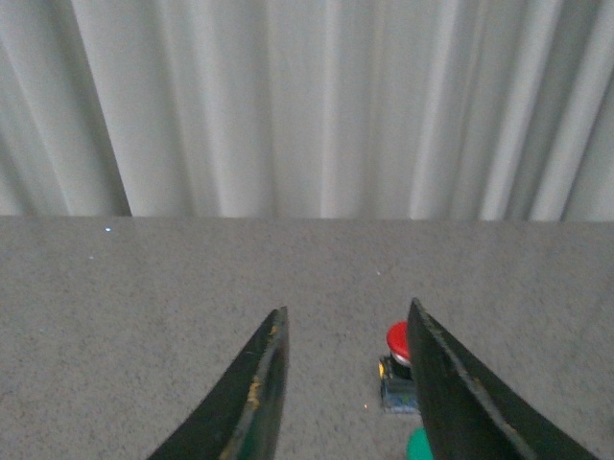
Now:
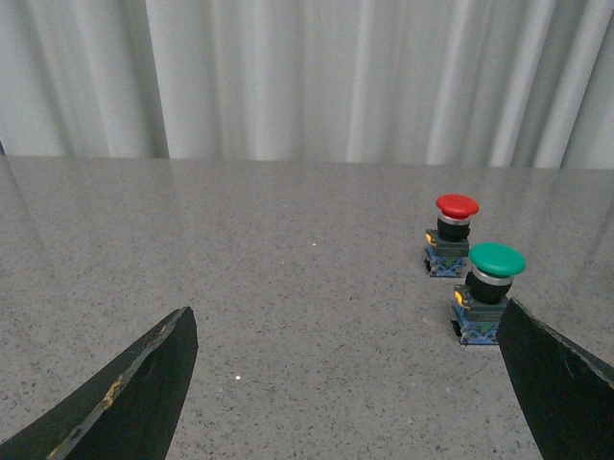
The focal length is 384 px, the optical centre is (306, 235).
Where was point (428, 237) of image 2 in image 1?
[383, 366]
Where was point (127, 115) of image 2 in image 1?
[82, 173]
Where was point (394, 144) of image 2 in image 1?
[374, 195]
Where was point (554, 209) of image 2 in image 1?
[548, 288]
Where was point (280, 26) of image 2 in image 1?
[238, 76]
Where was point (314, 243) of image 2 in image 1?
hidden
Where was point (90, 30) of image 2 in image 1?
[31, 89]
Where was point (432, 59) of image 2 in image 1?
[411, 106]
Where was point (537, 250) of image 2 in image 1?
[522, 360]
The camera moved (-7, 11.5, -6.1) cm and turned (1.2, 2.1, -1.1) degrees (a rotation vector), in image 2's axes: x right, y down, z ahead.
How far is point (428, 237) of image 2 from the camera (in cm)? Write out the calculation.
In image 1: (383, 366)
Lens distortion: small
Without the rotation = (383, 366) rotated by (-1.2, -2.1, 1.1) degrees = (366, 375)
Disparity in y = 375 - 237 = 138 px
Pixels from centre = 375 - 235 = 140 px
Depth = (focal length · move down - pixels from centre · move ahead) / disparity = (384 · 11.5 - 140 · (-6.1)) / 138 = (4416 - (-854)) / 138 = 5270 / 138 = 38.2 cm
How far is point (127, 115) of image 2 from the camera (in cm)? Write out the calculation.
In image 1: (82, 173)
Lens distortion: small
Without the rotation = (82, 173) rotated by (-1.2, -2.1, 1.1) degrees = (65, 175)
Disparity in x = 65 - 127 = -62 px
Pixels from centre = 65 - 306 = -241 px
Depth = (focal length · move right - pixels from centre · move ahead) / disparity = (384 · (-7) - (-241) · (-6.1)) / (-62) = (-2688 - 1470.1) / (-62) = -4158.1 / (-62) = 67.1 cm
